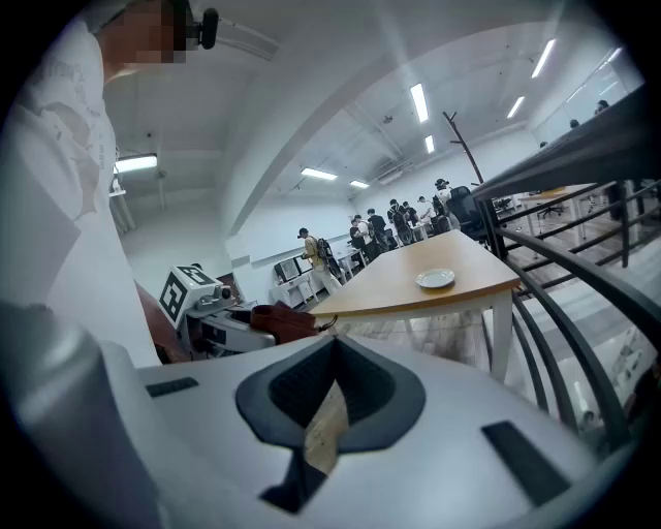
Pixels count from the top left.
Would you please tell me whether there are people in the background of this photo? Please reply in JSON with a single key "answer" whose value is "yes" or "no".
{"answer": "yes"}

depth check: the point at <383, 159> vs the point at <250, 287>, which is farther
Ranking the point at <383, 159> and the point at <250, 287> by depth, the farther comes out as the point at <383, 159>.

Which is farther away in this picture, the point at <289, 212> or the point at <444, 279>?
When the point at <289, 212> and the point at <444, 279> are compared by camera distance, the farther is the point at <289, 212>.

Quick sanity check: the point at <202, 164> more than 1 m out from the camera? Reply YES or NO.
YES

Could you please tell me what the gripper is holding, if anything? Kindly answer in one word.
Nothing

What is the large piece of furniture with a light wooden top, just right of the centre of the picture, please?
A table

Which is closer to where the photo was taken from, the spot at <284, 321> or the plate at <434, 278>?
Comparing the spot at <284, 321> and the plate at <434, 278>, the smaller distance from the camera belongs to the spot at <284, 321>.

